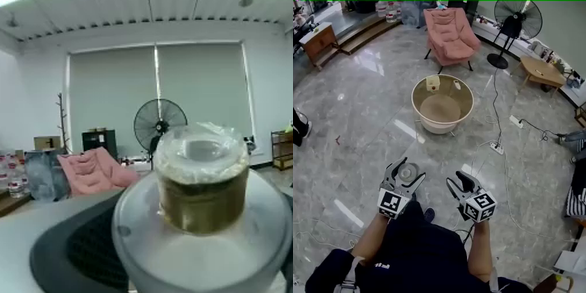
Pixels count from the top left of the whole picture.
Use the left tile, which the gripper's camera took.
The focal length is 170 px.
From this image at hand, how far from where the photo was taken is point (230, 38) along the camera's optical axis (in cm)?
271.3

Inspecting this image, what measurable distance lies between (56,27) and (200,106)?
3216 mm

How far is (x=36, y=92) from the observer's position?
11.377 feet

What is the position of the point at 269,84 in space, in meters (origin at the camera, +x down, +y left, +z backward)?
(-1.173, -2.403, -2.755)

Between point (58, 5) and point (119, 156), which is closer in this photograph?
point (58, 5)

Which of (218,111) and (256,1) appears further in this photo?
(218,111)

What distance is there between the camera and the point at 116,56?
332.9 cm

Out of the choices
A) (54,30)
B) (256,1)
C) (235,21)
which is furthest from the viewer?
(54,30)

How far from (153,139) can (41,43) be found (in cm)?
317.3

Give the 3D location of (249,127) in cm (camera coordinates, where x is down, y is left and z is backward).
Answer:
(-31.9, -203.2, -310.7)

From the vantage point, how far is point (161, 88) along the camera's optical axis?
3272 mm

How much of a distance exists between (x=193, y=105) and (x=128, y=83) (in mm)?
1352

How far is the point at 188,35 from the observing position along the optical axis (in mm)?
2833

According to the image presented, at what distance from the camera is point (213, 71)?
9.990ft

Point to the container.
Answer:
(202, 206)

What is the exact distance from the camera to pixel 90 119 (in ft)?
11.81

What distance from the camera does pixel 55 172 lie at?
3.17 meters

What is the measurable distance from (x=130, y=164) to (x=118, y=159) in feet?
1.11
